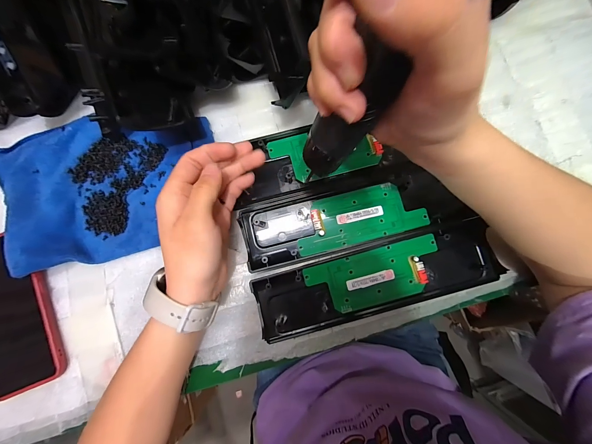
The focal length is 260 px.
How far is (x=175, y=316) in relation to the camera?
0.636 ft

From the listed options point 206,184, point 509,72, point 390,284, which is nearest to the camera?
point 206,184

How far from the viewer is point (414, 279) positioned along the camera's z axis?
260 mm

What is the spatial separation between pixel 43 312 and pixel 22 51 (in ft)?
0.893

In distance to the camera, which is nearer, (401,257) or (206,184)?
(206,184)

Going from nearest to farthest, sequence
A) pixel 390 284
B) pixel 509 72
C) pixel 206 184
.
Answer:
pixel 206 184
pixel 390 284
pixel 509 72

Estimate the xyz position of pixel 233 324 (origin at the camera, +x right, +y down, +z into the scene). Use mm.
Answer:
(-65, 107, 270)

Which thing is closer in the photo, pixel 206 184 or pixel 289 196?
pixel 206 184

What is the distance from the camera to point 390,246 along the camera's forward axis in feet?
0.873

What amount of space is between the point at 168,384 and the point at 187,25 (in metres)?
0.310

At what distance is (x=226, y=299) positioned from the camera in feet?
0.895

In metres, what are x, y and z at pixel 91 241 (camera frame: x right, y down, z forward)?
(-0.224, 0.022, 0.282)

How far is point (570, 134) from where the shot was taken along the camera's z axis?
0.919 ft

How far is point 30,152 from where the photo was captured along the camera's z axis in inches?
11.18

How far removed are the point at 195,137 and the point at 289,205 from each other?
0.424 ft

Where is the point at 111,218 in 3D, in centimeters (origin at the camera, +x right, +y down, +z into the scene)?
(-20.3, -0.4, 28.4)

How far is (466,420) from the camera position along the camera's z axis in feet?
0.729

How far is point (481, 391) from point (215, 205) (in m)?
1.173

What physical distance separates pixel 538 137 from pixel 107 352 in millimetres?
515

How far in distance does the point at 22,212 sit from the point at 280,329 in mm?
294

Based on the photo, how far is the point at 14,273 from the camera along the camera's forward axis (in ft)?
0.819

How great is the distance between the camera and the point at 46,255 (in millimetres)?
258
